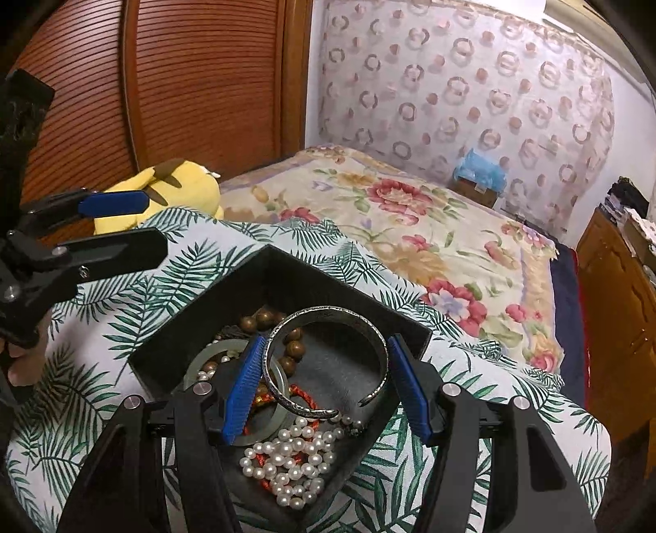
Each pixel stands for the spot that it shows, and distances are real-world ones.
The direct distance between the spot at column 389, row 90 and the spot at column 275, row 92 works out to one hundred one centimetres.
The estimated depth of the spot at column 486, row 270 from the camera is sixty-nine centimetres.
The z-distance from the camera to the spot at column 275, row 92 is ninety-four centimetres.
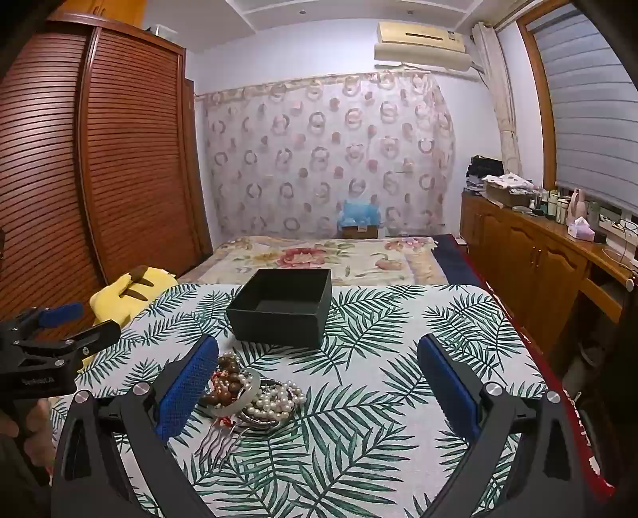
The direct distance between the spot at column 212, row 320 and the spot at column 504, row 182 works out to one hundred eighty-four centimetres.
The estimated depth of the spot at column 212, row 320 from the camera is thirty-nine centimetres.
The z-distance from the camera to the spot at column 252, row 450 is eighteen centimetres.
